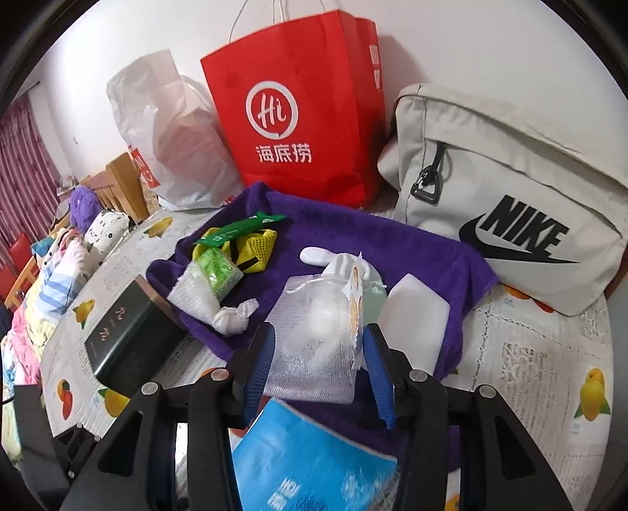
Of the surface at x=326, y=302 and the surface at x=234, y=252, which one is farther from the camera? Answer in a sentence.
The surface at x=234, y=252, it's more distant.

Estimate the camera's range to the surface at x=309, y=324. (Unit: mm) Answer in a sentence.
It's roughly 179 millimeters from the lens.

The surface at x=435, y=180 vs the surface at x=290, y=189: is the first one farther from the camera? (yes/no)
no

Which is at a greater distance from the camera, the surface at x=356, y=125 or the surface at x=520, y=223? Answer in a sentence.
The surface at x=356, y=125, it's more distant.

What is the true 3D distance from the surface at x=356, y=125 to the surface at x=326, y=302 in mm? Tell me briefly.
Roughly 198 millimeters in a straight line.

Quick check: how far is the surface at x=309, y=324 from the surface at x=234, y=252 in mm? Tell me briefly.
Looks like 152 millimeters.

